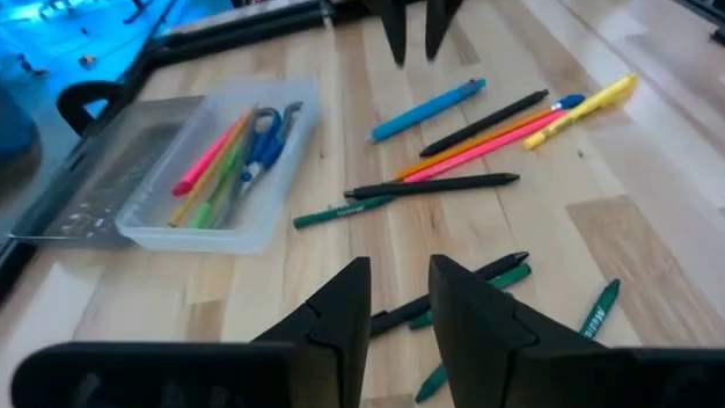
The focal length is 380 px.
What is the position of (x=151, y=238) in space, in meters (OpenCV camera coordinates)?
(-0.170, 0.028, 0.301)

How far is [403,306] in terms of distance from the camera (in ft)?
0.802

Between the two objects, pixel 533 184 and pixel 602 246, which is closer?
pixel 602 246

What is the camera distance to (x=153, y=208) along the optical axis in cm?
34.8

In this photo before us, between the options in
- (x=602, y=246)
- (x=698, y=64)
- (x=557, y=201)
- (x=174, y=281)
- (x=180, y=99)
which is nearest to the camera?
(x=602, y=246)

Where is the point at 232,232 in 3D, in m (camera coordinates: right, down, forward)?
(-0.099, 0.022, 0.286)

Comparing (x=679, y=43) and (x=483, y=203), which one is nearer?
(x=483, y=203)

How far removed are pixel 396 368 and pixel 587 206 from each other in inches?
7.09

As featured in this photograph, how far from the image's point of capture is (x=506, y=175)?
29.9 centimetres

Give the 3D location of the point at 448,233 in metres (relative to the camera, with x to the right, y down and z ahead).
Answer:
(0.065, 0.022, 0.282)

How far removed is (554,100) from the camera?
1.174 feet

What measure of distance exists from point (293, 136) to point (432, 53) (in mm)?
152

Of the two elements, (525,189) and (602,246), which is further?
(525,189)

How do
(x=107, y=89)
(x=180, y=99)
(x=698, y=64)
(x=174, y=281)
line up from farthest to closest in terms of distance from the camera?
(x=107, y=89) → (x=180, y=99) → (x=698, y=64) → (x=174, y=281)

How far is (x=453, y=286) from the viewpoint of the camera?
0.083 metres

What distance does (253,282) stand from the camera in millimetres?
292

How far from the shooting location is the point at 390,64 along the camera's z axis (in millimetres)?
470

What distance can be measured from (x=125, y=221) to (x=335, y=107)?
0.788ft

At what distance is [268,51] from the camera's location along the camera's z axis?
574 millimetres

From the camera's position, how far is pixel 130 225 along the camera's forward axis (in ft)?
1.047

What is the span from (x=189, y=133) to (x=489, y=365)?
1.325ft

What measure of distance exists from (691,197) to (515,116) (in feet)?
0.499
